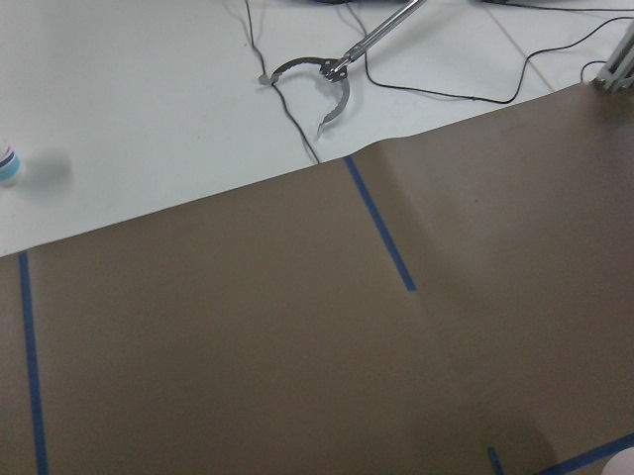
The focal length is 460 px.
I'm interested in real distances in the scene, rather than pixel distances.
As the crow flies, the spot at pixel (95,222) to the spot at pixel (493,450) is 50 cm.
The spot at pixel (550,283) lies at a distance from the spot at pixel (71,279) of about 51 cm.
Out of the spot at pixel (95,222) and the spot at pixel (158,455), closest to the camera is the spot at pixel (158,455).
